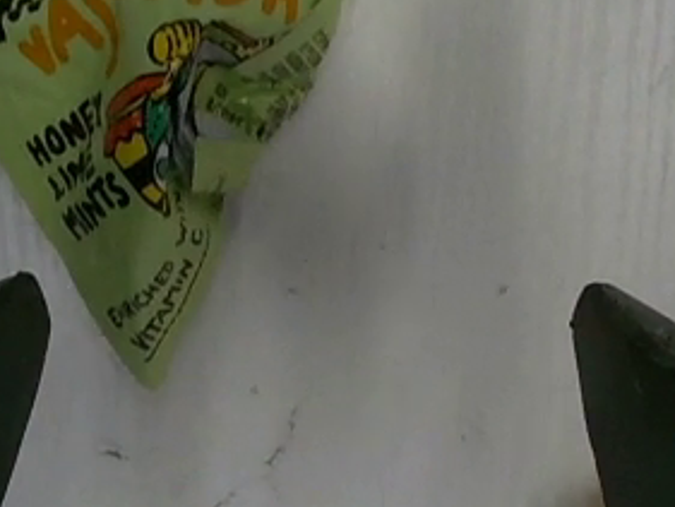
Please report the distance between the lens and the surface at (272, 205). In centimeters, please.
18.8 centimeters
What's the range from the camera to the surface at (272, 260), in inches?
7.6 inches
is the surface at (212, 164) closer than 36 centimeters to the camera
yes
